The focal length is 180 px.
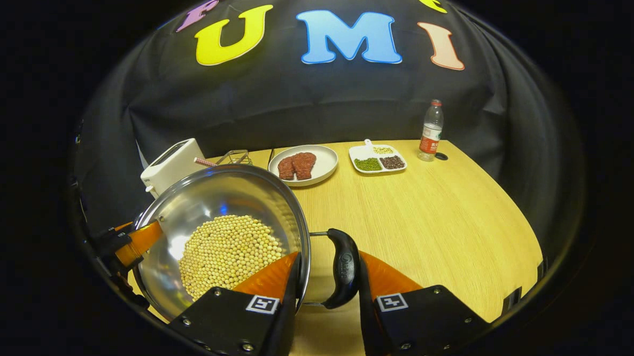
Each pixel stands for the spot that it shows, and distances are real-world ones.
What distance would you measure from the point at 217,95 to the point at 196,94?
0.112 m

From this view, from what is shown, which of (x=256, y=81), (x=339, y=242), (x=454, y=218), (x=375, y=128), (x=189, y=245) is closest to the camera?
(x=339, y=242)

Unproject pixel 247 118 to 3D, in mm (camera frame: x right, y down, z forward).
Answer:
(-266, -259, 578)

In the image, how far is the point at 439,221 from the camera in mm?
286

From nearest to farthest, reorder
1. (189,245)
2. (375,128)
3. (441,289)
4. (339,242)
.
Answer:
(441,289) → (339,242) → (189,245) → (375,128)

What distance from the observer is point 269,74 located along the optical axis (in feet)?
1.558

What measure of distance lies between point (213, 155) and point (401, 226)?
769mm

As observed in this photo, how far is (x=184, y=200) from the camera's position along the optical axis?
21.7 centimetres

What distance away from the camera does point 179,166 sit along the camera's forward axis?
0.362m

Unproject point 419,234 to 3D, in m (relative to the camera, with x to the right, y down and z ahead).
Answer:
(0.200, 0.125, 0.275)

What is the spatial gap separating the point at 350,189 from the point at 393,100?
420 mm

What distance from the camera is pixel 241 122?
1.927 ft

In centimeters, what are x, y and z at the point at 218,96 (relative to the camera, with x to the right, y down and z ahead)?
(-37.8, -35.6, 50.5)

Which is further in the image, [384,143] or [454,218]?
[384,143]

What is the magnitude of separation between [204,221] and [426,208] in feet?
1.446

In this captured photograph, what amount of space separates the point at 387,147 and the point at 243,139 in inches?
21.66

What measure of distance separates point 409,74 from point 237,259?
744 mm

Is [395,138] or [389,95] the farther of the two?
[395,138]

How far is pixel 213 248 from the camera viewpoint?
186 mm

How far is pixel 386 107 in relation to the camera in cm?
54.6

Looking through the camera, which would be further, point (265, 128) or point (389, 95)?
point (265, 128)

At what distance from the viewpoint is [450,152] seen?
0.506 meters

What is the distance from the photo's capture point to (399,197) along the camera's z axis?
370 millimetres
